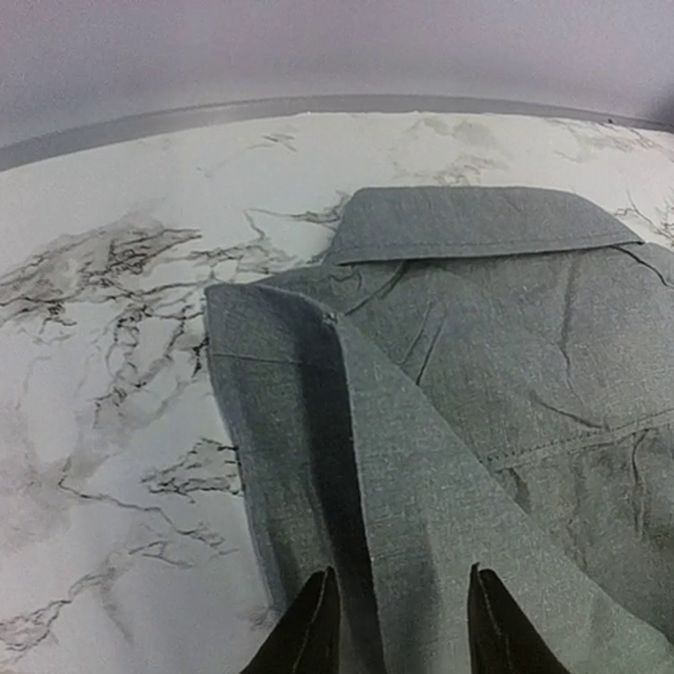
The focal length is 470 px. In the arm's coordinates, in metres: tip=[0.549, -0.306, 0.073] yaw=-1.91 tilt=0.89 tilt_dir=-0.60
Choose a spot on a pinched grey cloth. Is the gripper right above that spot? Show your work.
Pinched grey cloth: pixel (500, 382)
Where the gripper would land: (373, 583)
Offset right in the picture: about 0.052 m
Offset up in the picture: about 0.068 m
Picture right, in the arm's axes = (cos(yaw), sin(yaw)) = (cos(-1.91), sin(-1.91)) = (-0.333, -0.943)
Picture up, in the arm's axes = (-sin(yaw), cos(yaw)) = (0.943, -0.333)
Move = offset right * picture right + offset up * picture up = 0.052 * (-0.333, -0.943) + 0.068 * (0.943, -0.333) = (0.047, -0.072) m
Target = tip + move = (0.549, -0.306) + (0.047, -0.072) = (0.596, -0.378) m
Distance to move = sqrt(0.047^2 + (-0.072)^2) = 0.086 m
Lined up (within 0.02 m)? 0.086 >= 0.02, so no
